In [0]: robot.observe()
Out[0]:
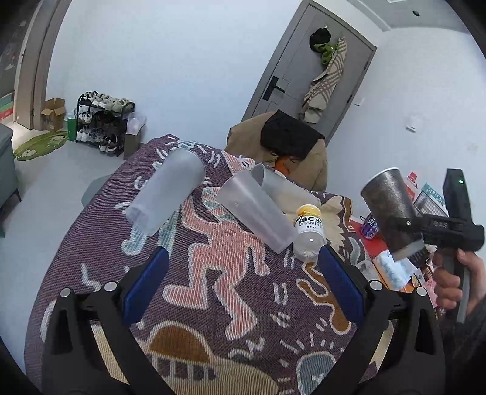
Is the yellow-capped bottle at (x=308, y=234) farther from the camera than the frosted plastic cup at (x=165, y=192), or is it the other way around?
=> yellow-capped bottle
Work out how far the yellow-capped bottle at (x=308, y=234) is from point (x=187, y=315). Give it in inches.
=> 9.7
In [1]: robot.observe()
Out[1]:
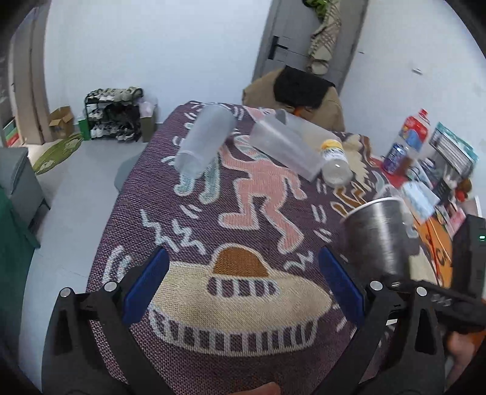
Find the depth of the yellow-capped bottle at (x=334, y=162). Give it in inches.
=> 13.8
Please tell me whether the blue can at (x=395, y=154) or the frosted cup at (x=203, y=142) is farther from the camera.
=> blue can
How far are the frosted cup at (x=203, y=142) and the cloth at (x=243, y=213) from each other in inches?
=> 5.4
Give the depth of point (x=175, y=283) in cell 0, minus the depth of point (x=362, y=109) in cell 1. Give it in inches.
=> -39.9
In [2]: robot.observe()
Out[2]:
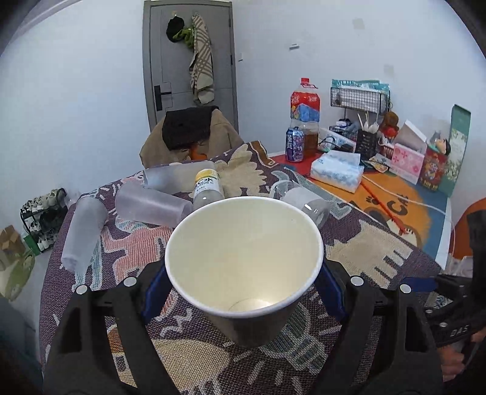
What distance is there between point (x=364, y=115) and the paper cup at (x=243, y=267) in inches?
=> 30.8
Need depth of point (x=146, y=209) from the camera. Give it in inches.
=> 13.0
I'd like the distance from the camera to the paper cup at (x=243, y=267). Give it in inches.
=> 5.3
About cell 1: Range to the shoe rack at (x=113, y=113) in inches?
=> 53.4
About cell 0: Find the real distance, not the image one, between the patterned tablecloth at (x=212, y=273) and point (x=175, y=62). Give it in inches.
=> 66.7
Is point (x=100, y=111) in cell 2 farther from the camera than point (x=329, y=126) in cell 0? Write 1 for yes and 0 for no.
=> 0
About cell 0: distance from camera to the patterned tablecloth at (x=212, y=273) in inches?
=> 9.7
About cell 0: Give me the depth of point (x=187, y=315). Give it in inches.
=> 7.2
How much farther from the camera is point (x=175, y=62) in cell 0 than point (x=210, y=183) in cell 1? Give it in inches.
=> 37.0
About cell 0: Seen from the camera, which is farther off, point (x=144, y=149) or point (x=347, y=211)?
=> point (x=347, y=211)
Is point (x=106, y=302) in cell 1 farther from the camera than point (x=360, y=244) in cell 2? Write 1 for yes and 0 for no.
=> 0
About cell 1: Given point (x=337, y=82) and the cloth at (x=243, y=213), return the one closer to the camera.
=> cloth at (x=243, y=213)
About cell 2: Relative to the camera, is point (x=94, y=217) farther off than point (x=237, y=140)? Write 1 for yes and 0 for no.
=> 0
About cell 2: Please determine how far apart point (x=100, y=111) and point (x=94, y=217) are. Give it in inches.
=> 57.7
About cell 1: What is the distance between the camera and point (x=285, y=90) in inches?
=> 35.5
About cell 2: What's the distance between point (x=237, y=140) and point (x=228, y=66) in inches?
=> 46.0
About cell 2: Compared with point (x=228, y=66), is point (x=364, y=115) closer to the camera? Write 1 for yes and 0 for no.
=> 1
